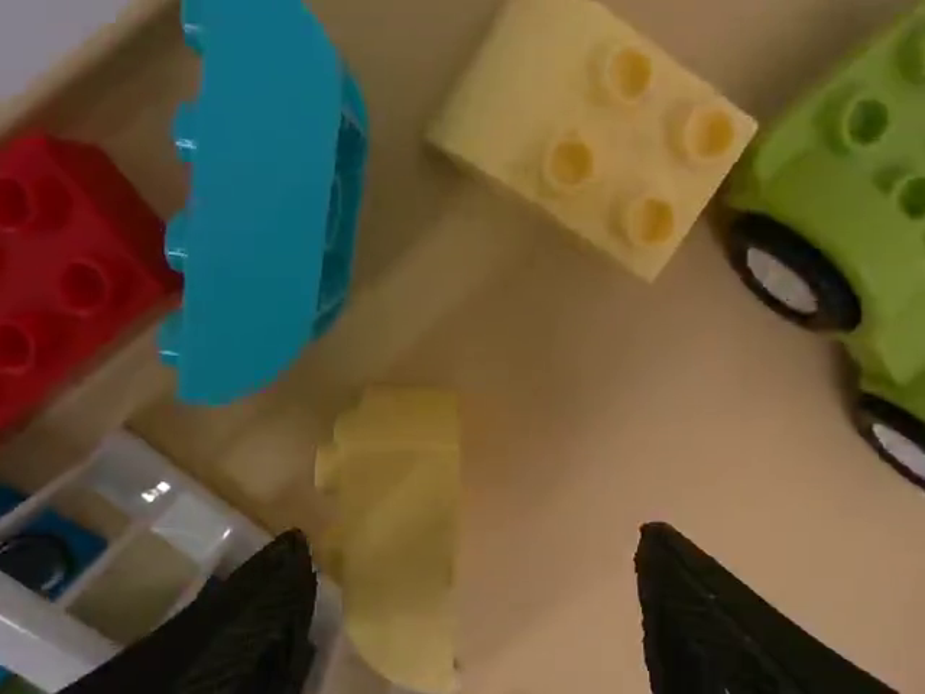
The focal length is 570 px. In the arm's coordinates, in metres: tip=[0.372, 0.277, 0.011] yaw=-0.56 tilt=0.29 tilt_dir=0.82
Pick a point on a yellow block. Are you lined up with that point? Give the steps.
Yellow block: at (398, 542)
Spot straight below the gripper: (469, 481)
Gap right in the image ≈ -0.014 m
Gap up in the image ≈ 0.001 m
Image right, in the arm's axes = (cos(yaw), sin(yaw)) = (cos(-0.56), sin(-0.56)) = (0.847, -0.531)
Image up, in the arm's axes = (-sin(yaw), cos(yaw)) = (0.531, 0.847)
Move = gap right * image right + gap up * image up = -0.014 * (0.847, -0.531) + 0.001 * (0.531, 0.847) = (-0.011, 0.008) m
Target = tip + move = (0.372, 0.277) + (-0.011, 0.008) = (0.361, 0.285) m
Length of the move = sqrt((-0.011)^2 + 0.008^2) = 0.014 m
Lined up (within 0.02 m)? 0.014 < 0.02, so yes
